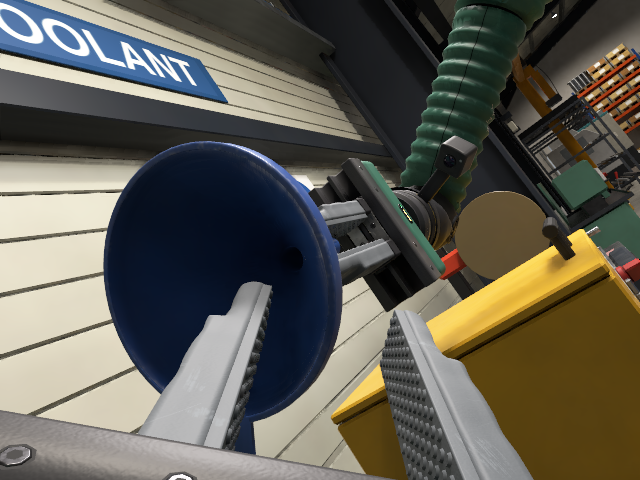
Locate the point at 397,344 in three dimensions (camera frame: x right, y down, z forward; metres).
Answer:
(0.026, 0.034, 0.163)

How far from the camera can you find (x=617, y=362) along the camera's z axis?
42.1 centimetres

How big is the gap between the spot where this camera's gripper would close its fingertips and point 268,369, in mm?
49

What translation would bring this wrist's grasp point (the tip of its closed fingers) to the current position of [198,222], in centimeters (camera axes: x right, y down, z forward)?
(-6.1, -4.1, 5.3)

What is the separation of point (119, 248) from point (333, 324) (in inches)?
4.38

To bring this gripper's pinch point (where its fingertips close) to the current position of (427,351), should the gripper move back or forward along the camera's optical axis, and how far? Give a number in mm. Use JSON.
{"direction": "back", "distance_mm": 37}

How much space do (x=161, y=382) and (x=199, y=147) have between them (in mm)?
105

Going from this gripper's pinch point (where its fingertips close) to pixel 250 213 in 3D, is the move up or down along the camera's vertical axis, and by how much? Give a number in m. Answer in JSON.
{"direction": "up", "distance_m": 0.045}

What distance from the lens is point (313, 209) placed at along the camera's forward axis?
0.176 meters

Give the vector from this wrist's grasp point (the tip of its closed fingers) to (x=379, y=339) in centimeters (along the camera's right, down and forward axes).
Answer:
(20.5, 31.5, 153.8)

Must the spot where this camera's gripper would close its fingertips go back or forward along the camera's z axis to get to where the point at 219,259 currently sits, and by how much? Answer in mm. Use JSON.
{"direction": "forward", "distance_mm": 67}

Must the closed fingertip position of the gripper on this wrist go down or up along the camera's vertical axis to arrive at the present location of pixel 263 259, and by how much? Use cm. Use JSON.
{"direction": "up", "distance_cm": 2.2}

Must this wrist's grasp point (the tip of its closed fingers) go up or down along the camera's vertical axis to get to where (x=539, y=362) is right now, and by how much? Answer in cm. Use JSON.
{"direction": "down", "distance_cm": 7.9}

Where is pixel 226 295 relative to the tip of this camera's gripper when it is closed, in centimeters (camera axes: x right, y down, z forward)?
(-5.0, -0.4, 6.7)

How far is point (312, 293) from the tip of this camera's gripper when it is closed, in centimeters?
4.2

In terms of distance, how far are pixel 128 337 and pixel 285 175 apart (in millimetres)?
110

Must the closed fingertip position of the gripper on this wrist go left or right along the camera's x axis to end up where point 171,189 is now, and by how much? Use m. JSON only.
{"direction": "left", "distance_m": 0.069}

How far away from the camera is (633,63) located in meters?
19.499

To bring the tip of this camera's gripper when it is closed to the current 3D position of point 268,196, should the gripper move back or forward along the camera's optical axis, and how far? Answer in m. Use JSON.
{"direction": "forward", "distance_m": 0.033}

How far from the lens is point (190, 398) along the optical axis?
9.9 centimetres
